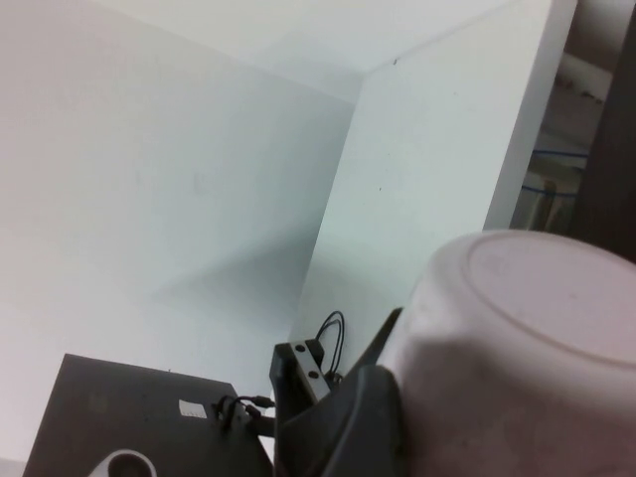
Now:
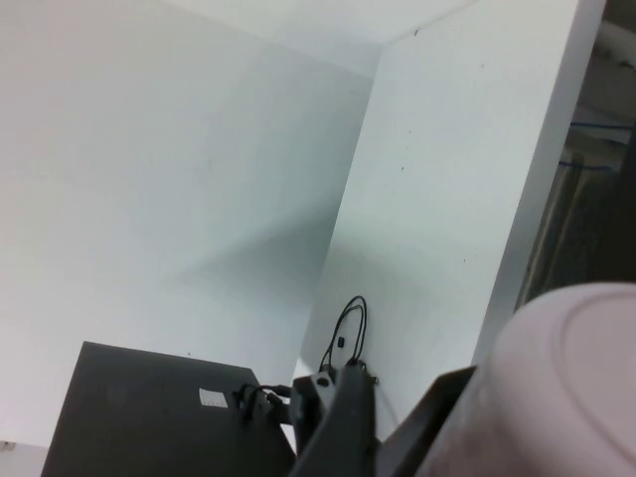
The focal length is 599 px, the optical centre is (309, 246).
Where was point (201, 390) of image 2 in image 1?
[180, 401]
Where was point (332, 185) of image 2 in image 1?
[314, 206]
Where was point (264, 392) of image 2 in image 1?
[243, 403]
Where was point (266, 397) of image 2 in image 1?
[245, 409]
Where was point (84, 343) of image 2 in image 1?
[66, 355]
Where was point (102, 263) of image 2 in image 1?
[86, 278]
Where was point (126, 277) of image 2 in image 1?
[110, 292]
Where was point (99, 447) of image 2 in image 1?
[80, 451]
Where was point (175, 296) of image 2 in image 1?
[157, 312]
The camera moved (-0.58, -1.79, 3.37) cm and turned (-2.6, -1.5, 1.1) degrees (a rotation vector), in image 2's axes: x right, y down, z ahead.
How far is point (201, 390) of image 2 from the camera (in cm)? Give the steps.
In image 1: (180, 401)
Lens distortion: small
With the camera's turn undone = (180, 401) rotated by (2.6, 1.5, -1.1) degrees = (200, 374)
Shift in y = 374 - 390 = -16 px
Pixels from centre = 374 - 246 = 128 px
Depth = (focal length * move down - pixels from centre * move ahead) / shift = (599 * (-1.79) - 128 * 3.37) / (-16) = (-1072.21 - 431.36) / (-16) = -1503.57 / (-16) = 94.0 cm
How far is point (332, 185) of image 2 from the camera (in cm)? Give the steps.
In image 1: (314, 206)
Lens distortion: small
With the camera's turn undone = (314, 206) rotated by (2.6, 1.5, -1.1) degrees = (329, 178)
Shift in y = 178 - 185 = -7 px, too small to triangulate
Depth by eye ~ 133.3 cm
